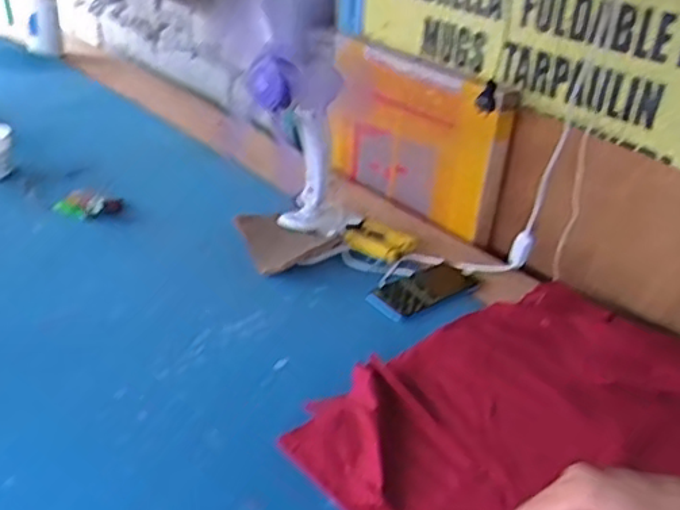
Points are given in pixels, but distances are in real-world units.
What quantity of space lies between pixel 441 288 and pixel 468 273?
1.041 ft

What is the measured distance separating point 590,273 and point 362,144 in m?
0.487

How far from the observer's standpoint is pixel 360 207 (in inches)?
53.31

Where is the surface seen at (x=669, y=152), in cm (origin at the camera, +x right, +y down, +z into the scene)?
(44.5, -13.7, 104.4)

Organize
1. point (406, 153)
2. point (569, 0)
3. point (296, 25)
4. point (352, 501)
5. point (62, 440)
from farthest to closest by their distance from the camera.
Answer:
point (296, 25) > point (406, 153) > point (569, 0) > point (62, 440) > point (352, 501)

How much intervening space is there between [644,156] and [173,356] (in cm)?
69.0

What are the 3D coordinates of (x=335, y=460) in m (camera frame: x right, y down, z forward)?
(-0.004, 0.214, 0.775)

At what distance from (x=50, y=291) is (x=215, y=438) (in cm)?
38.6

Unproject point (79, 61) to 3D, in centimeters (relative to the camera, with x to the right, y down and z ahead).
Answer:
(-69.3, -51.0, 203.9)

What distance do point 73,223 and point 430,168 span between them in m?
0.613

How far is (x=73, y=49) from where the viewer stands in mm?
2100

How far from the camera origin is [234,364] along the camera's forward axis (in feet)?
3.053

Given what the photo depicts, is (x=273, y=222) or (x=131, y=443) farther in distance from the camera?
(x=273, y=222)

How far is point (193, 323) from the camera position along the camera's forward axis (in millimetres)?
993

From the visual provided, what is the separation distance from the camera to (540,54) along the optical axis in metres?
1.143

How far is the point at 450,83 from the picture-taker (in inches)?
50.52

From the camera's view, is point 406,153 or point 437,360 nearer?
point 437,360

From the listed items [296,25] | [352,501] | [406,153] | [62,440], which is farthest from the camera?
[296,25]

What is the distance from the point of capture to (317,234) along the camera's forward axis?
3.820 feet

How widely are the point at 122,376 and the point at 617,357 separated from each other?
1.964 feet

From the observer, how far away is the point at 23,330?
38.67 inches

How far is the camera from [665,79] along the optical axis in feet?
3.307

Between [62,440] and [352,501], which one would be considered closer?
[352,501]
